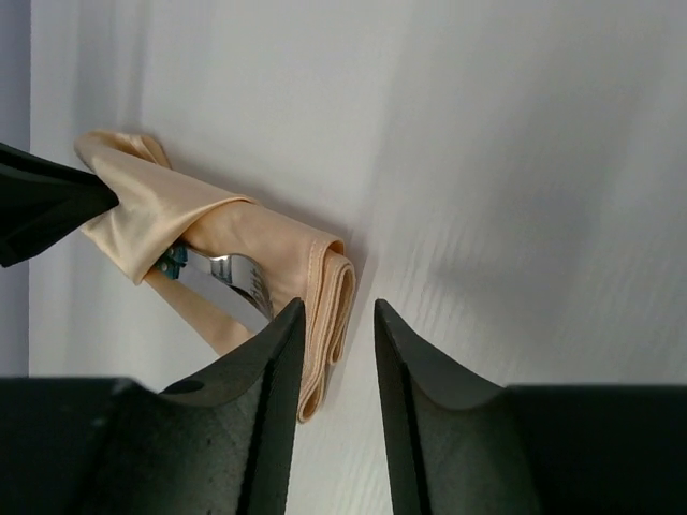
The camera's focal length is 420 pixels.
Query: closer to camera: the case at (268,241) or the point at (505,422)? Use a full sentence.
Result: When the case at (268,241) and the point at (505,422) are compared by distance to the camera, the closer is the point at (505,422).
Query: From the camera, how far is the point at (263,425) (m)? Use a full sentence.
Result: The point at (263,425) appears at a camera distance of 0.075 m.
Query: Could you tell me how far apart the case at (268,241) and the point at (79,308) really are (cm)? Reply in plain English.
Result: Straight-line distance, the case at (268,241) to the point at (79,308): 31.3 cm.
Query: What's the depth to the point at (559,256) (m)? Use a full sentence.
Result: In camera coordinates, the point at (559,256) has a depth of 0.135 m.
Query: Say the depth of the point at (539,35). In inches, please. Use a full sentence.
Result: The point at (539,35) sits 5.2 in from the camera.
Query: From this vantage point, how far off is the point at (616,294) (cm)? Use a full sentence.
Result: Along the camera's viewing axis, the point at (616,294) is 12.6 cm out.
